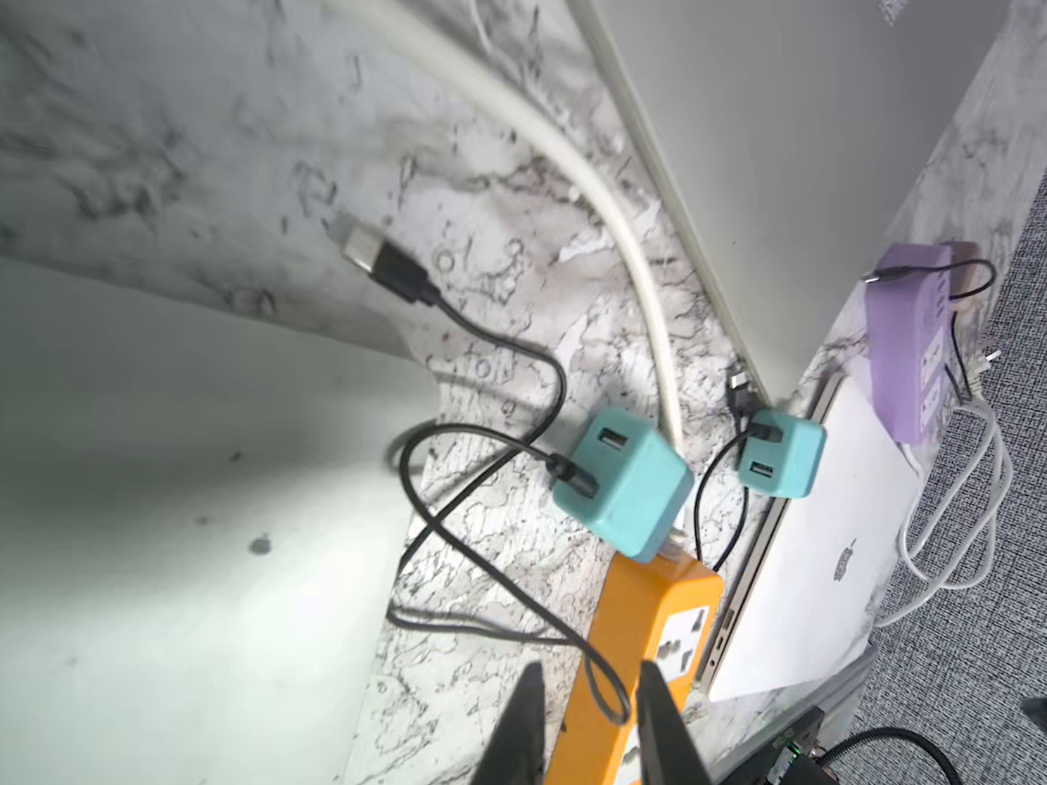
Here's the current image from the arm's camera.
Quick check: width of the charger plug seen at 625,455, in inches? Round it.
2
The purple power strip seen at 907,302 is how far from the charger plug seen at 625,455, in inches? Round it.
10
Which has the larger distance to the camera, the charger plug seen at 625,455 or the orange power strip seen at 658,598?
orange power strip
